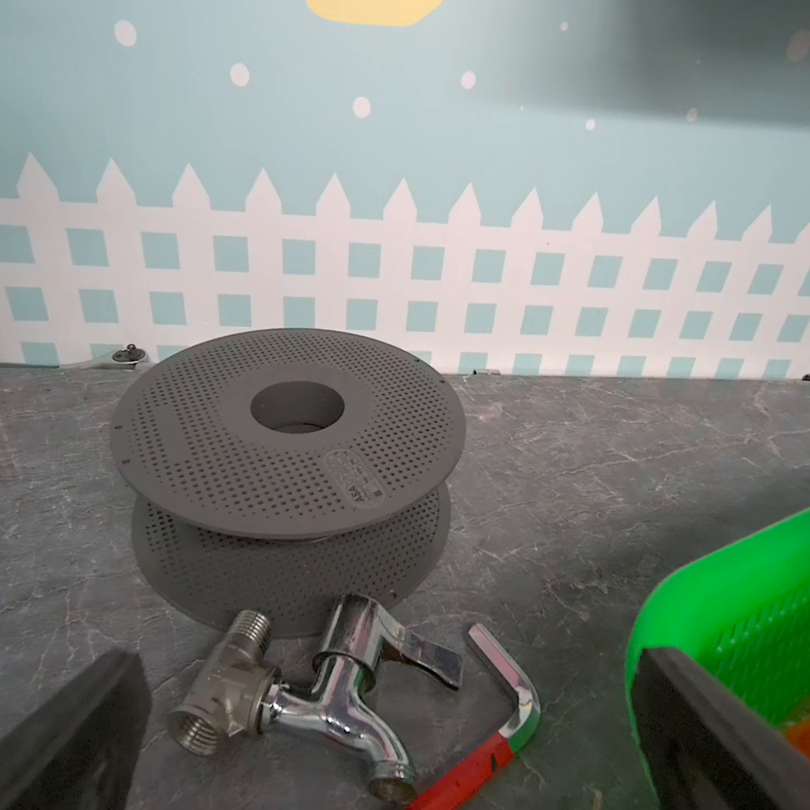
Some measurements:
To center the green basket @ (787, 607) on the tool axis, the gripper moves 15.5 centimetres right and 6.8 centimetres down.
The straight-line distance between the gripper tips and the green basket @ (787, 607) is 18.6 centimetres.
